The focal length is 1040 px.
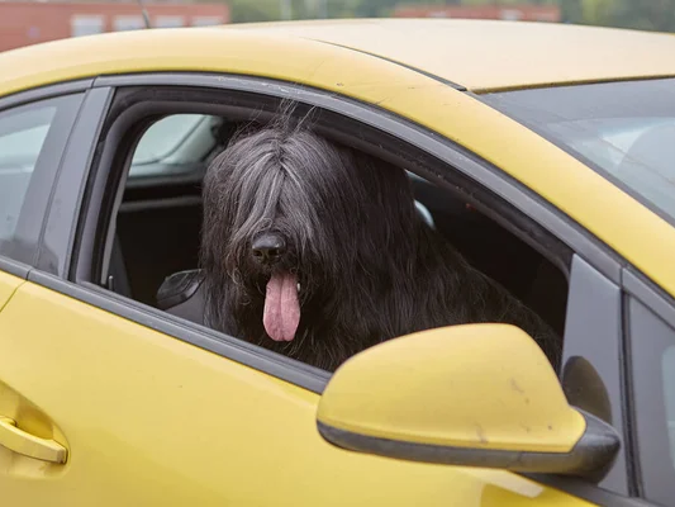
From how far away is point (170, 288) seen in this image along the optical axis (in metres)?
2.69

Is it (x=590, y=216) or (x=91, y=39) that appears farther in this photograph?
(x=91, y=39)

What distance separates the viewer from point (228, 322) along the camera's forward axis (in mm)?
2311

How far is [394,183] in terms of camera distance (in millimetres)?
2261

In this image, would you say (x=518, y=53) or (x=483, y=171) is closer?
(x=483, y=171)

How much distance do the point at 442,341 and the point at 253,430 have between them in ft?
1.47

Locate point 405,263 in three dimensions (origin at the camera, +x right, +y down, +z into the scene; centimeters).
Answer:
(15, 2, 230)

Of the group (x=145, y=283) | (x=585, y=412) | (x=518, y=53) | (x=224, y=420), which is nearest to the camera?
(x=585, y=412)

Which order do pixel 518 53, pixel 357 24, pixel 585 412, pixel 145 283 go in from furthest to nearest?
pixel 145 283, pixel 357 24, pixel 518 53, pixel 585 412

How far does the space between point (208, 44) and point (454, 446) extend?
1104mm

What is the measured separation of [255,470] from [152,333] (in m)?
0.40

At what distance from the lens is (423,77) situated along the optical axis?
1.70 metres

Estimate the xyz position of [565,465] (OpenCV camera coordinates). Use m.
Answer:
(0.28, 0.26, 1.28)

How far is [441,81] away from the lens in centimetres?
169

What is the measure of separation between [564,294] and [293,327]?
0.98 meters

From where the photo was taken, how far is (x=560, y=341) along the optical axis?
7.60ft

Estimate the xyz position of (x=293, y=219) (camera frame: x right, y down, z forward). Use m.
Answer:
(-0.09, -0.07, 2.16)

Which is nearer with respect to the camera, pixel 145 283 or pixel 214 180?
pixel 214 180

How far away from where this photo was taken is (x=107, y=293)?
6.76 ft

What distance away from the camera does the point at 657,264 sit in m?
1.32

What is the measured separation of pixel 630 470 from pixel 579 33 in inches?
52.0

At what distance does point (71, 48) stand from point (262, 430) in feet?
3.77

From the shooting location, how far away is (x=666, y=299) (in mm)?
1300
